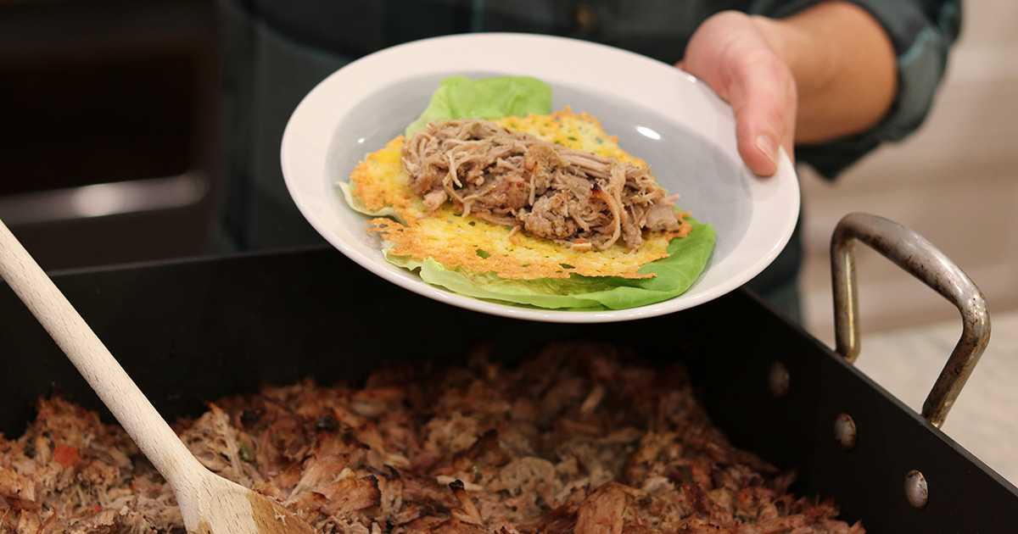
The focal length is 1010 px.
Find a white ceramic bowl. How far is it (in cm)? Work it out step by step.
Position in the image: (578, 82)
Edges: (293, 115), (798, 188)
Size in the image = √((798 − 293)² + (188 − 115)²) = 510 px
True size ≈ 24.6 cm
Distance = focal length × true size / size in the image = 1010 × 24.6 / 510 = 48.7 cm
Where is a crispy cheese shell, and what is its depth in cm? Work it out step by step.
Position in the image: (490, 236)
Edges: (353, 193), (689, 230)
Size in the image = √((689 − 353)² + (230 − 193)²) = 338 px
True size ≈ 14.8 cm
Distance = focal length × true size / size in the image = 1010 × 14.8 / 338 = 44.2 cm
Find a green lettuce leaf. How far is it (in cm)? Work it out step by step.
Position in the image: (579, 285)
Edges: (393, 264), (701, 269)
Size in the image = √((701 − 393)² + (269 − 264)²) = 308 px
True size ≈ 12.5 cm
Distance = focal length × true size / size in the image = 1010 × 12.5 / 308 = 41.0 cm
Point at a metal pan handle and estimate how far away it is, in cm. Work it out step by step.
Position in the image: (925, 271)
Edges: (843, 219), (969, 373)
Size in the image = √((969 − 843)² + (373 − 219)²) = 199 px
True size ≈ 7.9 cm
Distance = focal length × true size / size in the image = 1010 × 7.9 / 199 = 40.1 cm
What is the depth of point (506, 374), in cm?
51.6
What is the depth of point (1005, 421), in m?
0.582
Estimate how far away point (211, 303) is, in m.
0.462
